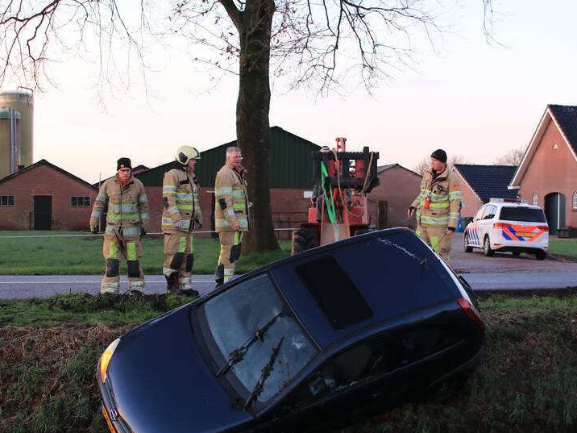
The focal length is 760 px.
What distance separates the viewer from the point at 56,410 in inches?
246

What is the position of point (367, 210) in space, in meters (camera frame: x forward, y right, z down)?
(13.70, 1.42, -0.10)

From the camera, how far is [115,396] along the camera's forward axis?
17.3 feet

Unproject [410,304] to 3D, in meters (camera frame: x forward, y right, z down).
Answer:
(5.17, 0.83, 0.60)

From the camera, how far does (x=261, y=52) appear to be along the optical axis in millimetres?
16751

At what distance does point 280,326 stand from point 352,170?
8739 millimetres

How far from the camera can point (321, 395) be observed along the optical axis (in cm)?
493

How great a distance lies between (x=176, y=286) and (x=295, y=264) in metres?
4.58

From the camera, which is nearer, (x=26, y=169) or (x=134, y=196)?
(x=134, y=196)

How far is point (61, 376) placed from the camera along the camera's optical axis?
21.5 feet

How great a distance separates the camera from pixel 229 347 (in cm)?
532

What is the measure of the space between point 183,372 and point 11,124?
64.3m

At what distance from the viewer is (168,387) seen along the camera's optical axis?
5122mm

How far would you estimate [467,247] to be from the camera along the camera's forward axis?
76.0 feet

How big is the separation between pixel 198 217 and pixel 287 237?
94.8 feet

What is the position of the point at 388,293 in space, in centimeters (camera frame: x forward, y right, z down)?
(523, 69, 53)

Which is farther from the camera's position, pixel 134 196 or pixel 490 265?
pixel 490 265

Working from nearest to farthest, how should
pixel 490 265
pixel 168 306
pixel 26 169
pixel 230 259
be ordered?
1. pixel 168 306
2. pixel 230 259
3. pixel 490 265
4. pixel 26 169

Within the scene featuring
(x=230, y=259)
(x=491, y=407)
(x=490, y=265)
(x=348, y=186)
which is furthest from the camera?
(x=490, y=265)

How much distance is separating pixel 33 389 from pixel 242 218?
14.3ft

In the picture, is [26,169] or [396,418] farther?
[26,169]

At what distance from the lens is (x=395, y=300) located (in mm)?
5189

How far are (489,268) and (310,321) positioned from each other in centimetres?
1279
